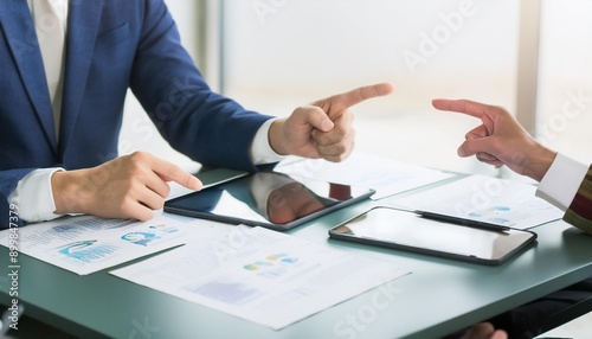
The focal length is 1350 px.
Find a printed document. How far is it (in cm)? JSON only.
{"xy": [261, 275], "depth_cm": 142.0}
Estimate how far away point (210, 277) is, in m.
1.421
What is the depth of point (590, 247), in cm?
152.2
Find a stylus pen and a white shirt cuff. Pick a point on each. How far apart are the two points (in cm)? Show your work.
Stylus pen: at (462, 222), depth ~ 157.4 cm
White shirt cuff: at (561, 181), depth ~ 161.7 cm
Offset across the image ~ 13.3 cm
Depth offset = 161.7 - 157.4 = 4.3 cm
Straight-line distance = sqrt(offset across the image**2 + depth offset**2) = sqrt(13.3**2 + 4.3**2) = 14.0 cm
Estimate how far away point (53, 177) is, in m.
1.641
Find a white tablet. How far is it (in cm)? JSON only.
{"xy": [433, 236], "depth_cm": 152.8}
